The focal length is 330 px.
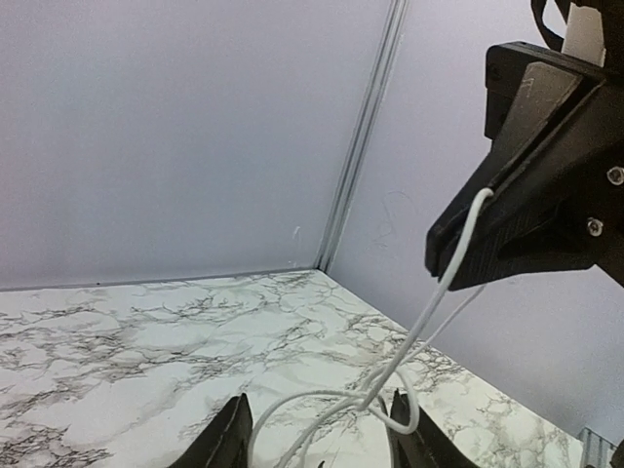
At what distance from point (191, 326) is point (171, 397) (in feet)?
0.49

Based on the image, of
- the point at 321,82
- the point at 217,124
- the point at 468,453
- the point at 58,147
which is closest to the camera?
the point at 468,453

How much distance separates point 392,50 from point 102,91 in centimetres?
63.9

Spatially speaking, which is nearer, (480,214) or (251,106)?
(480,214)

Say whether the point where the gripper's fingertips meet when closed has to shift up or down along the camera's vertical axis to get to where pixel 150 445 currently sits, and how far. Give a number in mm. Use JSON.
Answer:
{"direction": "down", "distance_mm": 148}

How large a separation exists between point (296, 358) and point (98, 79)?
0.51 metres

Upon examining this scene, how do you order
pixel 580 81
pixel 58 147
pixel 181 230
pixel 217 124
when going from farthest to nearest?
pixel 181 230, pixel 217 124, pixel 58 147, pixel 580 81

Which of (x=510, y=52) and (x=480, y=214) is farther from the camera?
(x=510, y=52)

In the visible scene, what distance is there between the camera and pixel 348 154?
0.78 m

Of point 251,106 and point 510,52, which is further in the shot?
point 251,106

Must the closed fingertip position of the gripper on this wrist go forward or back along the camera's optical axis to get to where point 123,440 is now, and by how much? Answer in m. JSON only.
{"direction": "forward", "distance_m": 0.151}

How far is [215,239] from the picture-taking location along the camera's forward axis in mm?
629

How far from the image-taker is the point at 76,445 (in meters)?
0.21

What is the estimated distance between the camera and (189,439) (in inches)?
10.93

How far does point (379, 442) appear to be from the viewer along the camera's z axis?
0.34 metres

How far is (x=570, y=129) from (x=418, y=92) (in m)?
0.69

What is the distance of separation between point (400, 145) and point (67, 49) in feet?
2.20

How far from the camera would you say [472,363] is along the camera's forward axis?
1.907 ft

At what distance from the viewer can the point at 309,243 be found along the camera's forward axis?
81.3 cm

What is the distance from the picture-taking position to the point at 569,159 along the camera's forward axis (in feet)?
0.21

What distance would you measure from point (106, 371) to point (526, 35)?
2.907 feet

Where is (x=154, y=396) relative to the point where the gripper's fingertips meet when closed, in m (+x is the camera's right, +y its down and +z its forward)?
(-0.186, 0.123, 0.220)

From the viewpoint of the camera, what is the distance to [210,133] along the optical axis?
0.53 meters

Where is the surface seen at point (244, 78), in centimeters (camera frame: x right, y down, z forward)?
(-13.1, -28.9, 52.9)

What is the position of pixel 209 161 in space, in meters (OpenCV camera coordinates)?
(-0.194, -0.141, 0.554)

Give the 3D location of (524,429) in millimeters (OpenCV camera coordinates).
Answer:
(324, 297, 389)

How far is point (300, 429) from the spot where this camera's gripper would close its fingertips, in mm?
294
